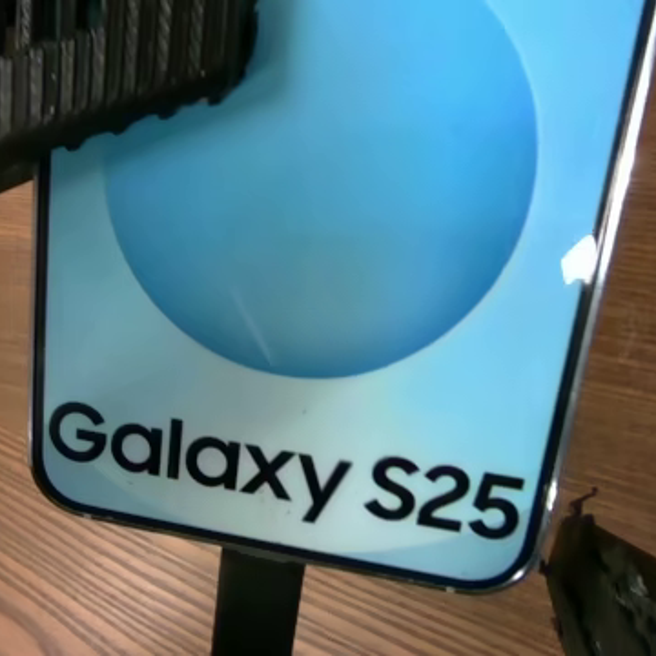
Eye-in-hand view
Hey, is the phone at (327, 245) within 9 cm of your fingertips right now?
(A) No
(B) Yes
B
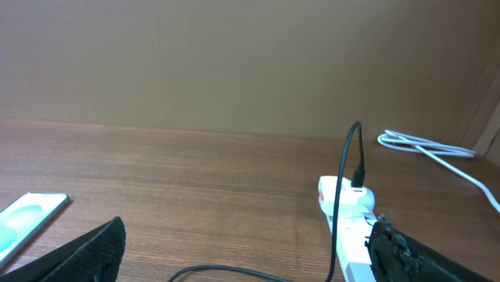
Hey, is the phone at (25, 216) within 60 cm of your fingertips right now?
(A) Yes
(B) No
A
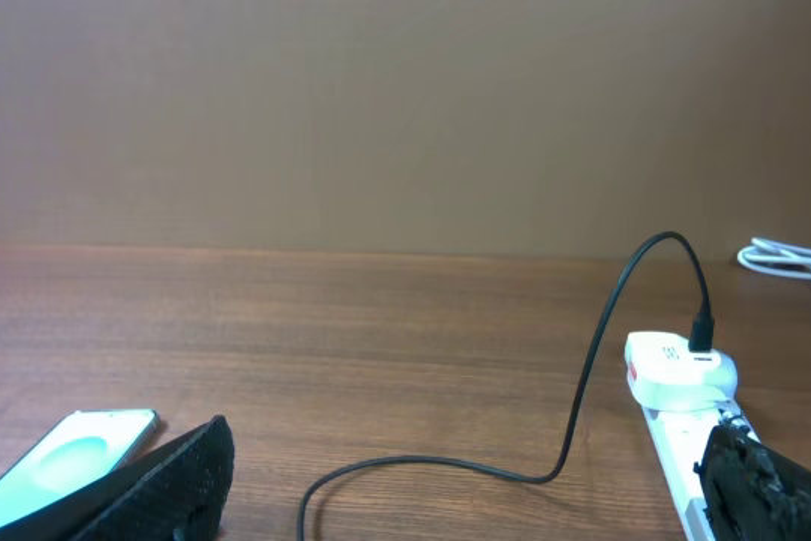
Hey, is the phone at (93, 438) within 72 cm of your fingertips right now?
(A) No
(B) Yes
B
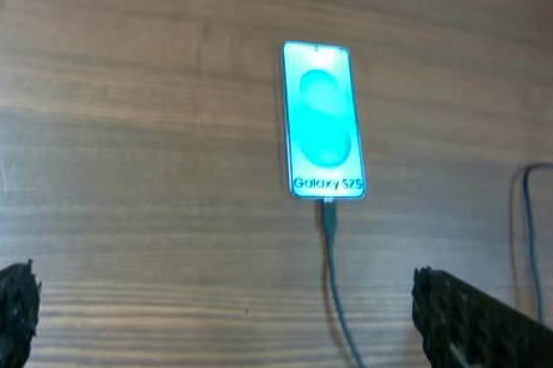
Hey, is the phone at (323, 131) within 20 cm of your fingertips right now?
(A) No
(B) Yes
A
